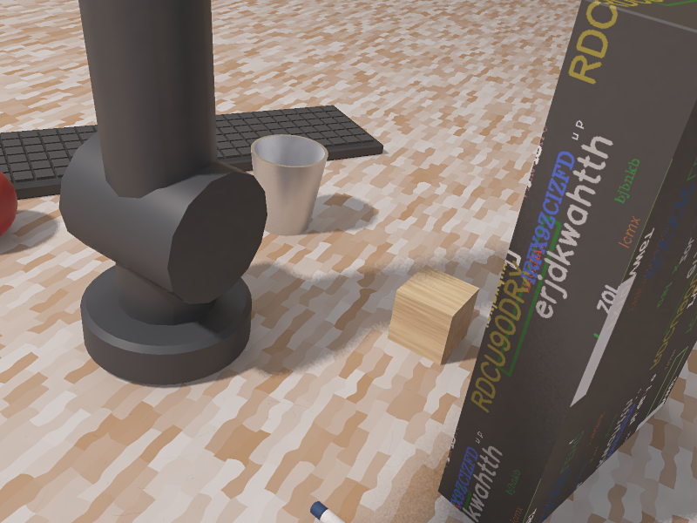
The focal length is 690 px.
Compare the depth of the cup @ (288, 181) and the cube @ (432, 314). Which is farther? The cup.
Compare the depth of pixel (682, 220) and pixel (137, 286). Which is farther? Pixel (137, 286).
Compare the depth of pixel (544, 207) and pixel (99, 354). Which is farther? Pixel (99, 354).
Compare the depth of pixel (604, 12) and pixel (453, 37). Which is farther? Pixel (453, 37).
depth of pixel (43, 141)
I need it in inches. 28.7 inches.
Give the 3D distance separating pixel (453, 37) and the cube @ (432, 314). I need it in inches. 38.1 inches.
